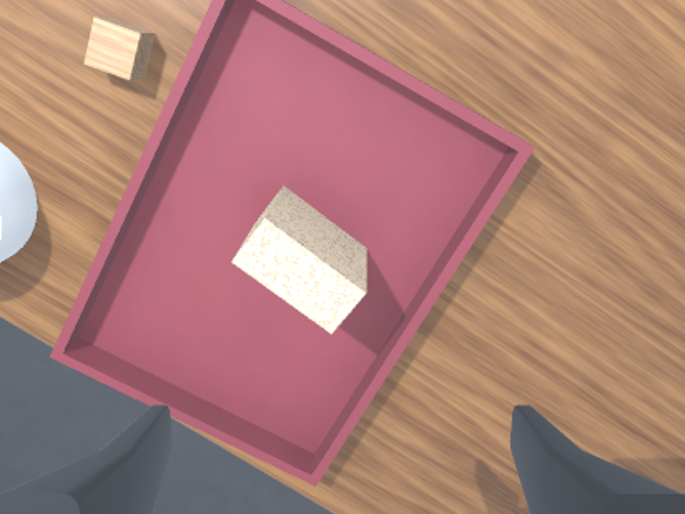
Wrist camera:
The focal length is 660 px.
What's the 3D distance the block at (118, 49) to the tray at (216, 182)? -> 10.4 cm
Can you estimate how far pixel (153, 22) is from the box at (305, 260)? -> 18.9 cm
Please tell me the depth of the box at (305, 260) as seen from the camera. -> 37.5 cm
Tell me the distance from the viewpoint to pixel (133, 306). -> 48.5 cm
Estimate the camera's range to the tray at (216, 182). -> 45.3 cm
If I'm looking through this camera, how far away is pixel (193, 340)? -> 49.1 cm
